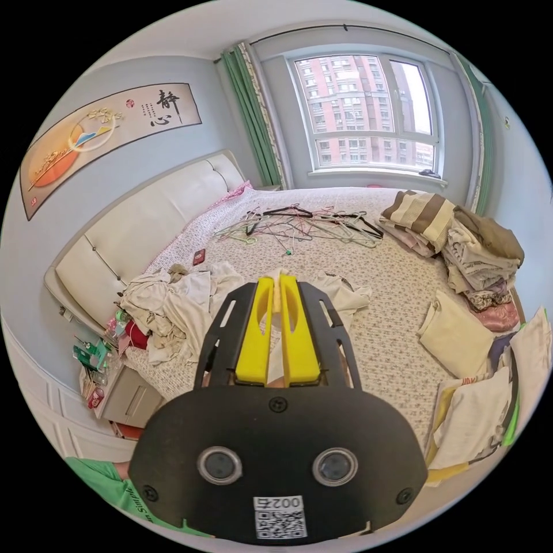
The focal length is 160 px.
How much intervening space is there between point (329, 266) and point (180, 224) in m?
1.178

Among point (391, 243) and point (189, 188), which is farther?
point (189, 188)

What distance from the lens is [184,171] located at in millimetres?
1145

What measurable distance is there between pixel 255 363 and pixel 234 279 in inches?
28.72

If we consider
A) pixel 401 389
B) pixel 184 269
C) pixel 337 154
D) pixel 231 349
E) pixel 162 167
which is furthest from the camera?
pixel 337 154

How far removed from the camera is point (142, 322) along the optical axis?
571 mm

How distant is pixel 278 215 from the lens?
3.915ft

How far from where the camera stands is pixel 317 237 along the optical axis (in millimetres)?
898

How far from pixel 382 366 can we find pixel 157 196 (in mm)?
1664

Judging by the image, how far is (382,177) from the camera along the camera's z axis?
158.7 cm

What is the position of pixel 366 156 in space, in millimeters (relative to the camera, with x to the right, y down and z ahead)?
(1250, -1757, 1682)

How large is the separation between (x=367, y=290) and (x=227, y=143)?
7.660 feet

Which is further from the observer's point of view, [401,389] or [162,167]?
[162,167]

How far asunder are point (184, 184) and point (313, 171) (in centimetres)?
173.5

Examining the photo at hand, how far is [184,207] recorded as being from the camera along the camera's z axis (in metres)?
1.141

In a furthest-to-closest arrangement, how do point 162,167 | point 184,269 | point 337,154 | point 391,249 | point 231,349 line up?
point 337,154 → point 162,167 → point 184,269 → point 391,249 → point 231,349

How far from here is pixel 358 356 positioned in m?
0.420

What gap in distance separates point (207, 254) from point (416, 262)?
1.241 m

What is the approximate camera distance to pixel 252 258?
2.981 feet

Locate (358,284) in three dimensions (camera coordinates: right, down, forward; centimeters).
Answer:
(31.9, 1.1, 60.2)

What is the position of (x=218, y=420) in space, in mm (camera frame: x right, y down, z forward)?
(-20, 45, 39)

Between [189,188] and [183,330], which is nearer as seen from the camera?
[183,330]

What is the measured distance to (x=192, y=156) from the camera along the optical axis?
125.8 centimetres
